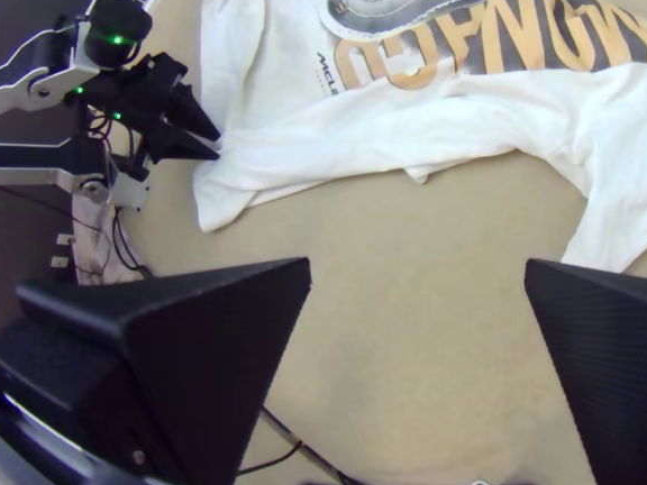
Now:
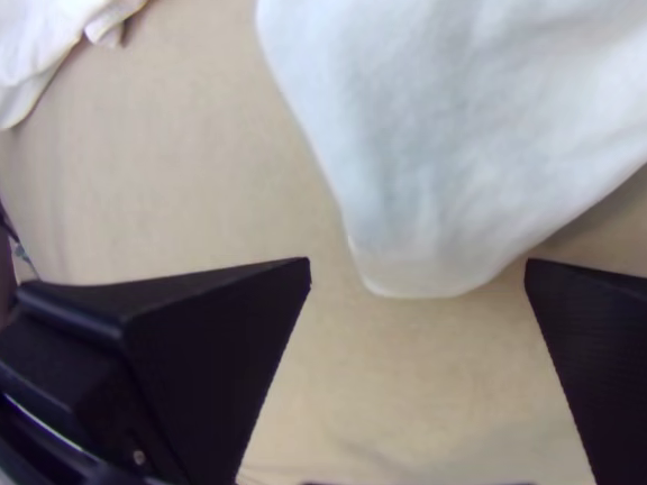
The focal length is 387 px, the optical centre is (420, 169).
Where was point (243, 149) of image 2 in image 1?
[509, 243]
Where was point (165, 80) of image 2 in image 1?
[462, 207]
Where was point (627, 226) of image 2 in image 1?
out of view
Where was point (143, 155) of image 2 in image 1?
[433, 242]
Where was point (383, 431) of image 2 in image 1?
[545, 389]
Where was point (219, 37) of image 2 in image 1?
[501, 195]
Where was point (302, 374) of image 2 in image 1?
[509, 357]
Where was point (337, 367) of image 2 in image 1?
[532, 347]
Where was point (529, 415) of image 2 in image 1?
hidden
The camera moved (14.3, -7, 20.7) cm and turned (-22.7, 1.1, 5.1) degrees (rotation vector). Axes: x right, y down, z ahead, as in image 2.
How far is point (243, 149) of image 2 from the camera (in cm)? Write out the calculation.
Same point in image 1: (509, 243)
Lens distortion: too large to triangulate
Estimated depth ≈ 13.9 cm
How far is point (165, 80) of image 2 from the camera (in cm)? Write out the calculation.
Same point in image 1: (462, 207)
Lens distortion: too large to triangulate
Estimated depth ≈ 14.2 cm
